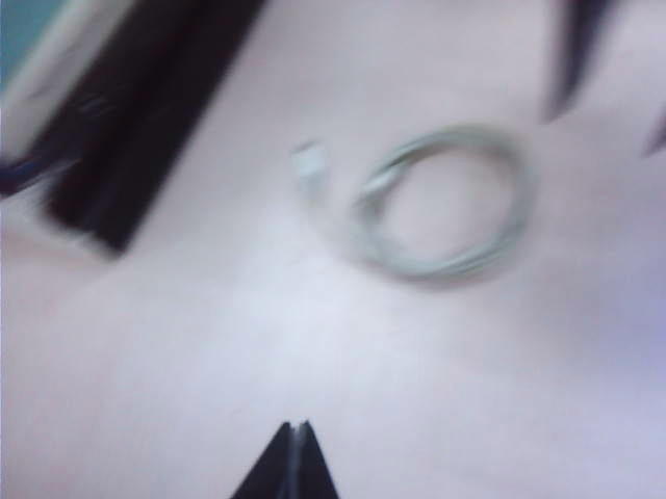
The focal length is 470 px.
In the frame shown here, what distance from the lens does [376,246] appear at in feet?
0.769

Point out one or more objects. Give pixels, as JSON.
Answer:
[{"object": "blurred cable", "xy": [436, 269]}]

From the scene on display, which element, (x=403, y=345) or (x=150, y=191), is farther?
(x=150, y=191)

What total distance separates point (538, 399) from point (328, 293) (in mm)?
103

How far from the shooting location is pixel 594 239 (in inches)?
8.81

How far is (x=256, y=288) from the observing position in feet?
0.763

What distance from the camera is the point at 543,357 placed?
206 mm

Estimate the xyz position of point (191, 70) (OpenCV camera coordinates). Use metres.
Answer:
(-0.083, -0.101, 0.264)

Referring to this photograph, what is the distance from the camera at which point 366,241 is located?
236mm

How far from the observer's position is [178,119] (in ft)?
0.855

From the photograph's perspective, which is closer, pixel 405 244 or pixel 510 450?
pixel 510 450

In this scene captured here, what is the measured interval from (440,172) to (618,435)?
0.142m

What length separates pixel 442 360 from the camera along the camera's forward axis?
0.689 feet

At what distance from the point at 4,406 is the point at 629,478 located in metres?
0.275

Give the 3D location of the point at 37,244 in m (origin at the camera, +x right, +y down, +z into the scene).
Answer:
(-0.163, -0.003, 0.255)

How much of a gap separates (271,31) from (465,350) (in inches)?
8.85

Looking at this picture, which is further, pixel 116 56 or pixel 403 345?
pixel 116 56

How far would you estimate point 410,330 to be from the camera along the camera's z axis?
0.711 ft
